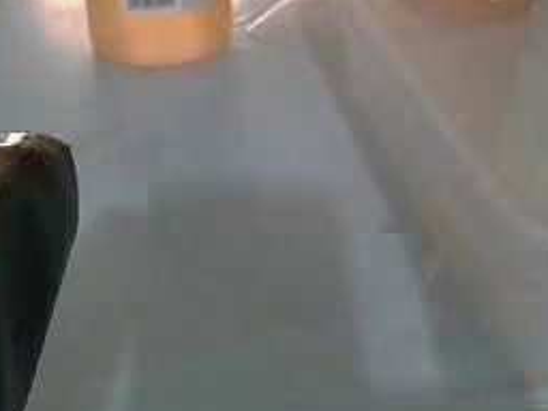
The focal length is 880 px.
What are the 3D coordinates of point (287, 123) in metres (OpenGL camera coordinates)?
(0.005, 0.027, -0.281)

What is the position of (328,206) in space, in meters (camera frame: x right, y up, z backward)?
(0.015, 0.000, -0.241)

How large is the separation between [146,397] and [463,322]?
74mm

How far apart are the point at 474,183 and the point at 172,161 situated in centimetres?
12.1

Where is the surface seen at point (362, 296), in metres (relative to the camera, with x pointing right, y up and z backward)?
(0.022, -0.022, -0.212)

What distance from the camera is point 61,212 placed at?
9.7 centimetres

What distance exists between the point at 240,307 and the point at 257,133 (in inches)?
3.23

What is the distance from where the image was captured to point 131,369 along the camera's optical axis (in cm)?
19.4

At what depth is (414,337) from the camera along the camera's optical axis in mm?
201

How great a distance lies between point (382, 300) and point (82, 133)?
0.395 ft

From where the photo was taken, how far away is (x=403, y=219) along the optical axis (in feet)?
0.775

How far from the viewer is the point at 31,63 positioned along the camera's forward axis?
32.2 centimetres

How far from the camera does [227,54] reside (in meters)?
0.324

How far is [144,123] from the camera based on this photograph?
0.283 m

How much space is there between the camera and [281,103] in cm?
29.3

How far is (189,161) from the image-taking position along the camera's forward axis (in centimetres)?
26.3

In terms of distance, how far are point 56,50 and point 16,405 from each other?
26.3cm

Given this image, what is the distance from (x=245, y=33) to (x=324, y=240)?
0.448 feet
